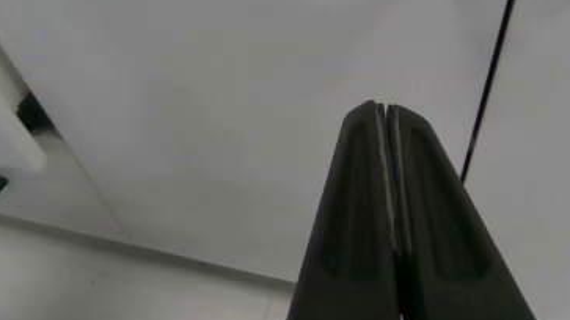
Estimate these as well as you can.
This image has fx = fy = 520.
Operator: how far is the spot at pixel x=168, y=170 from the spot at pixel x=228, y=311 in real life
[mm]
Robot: 291 millimeters.
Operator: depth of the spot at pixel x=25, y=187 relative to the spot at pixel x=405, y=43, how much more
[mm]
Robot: 343 millimeters.
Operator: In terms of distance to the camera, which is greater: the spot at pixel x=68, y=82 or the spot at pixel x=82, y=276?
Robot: The spot at pixel x=82, y=276.
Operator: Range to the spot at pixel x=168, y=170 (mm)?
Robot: 492 millimeters.
